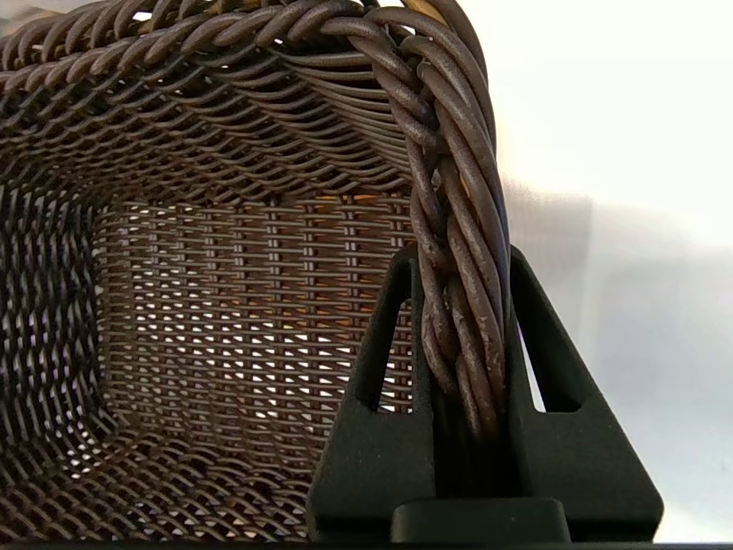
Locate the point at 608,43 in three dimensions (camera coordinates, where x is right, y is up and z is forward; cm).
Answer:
(17.6, 16.8, 34.3)

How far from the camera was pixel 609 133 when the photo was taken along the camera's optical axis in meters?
0.349

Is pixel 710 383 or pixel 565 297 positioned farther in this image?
pixel 565 297

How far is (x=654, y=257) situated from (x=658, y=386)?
0.096 metres

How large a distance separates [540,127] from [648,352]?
0.193 metres

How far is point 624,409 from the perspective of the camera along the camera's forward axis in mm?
364

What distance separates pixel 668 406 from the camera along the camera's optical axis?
342mm

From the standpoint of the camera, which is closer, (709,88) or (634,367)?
(709,88)

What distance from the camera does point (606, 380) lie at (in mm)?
371

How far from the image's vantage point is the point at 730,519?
12.70 inches

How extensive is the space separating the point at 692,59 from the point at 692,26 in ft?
0.069

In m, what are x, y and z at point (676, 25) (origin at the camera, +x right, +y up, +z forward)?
(0.209, 0.168, 0.314)

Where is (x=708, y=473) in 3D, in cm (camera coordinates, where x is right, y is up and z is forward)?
(24.4, -14.2, 32.9)

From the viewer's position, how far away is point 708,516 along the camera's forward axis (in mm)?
332

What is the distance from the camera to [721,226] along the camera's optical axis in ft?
1.013

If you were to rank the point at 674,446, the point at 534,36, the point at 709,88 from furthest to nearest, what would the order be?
the point at 534,36, the point at 674,446, the point at 709,88

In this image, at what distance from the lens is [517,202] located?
405 mm

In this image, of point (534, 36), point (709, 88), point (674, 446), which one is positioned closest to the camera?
point (709, 88)

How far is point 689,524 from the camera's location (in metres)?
0.341

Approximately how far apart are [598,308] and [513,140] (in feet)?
0.505

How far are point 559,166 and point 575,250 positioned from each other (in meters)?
0.068

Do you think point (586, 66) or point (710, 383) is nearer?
point (710, 383)

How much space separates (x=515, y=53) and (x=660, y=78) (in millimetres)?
115
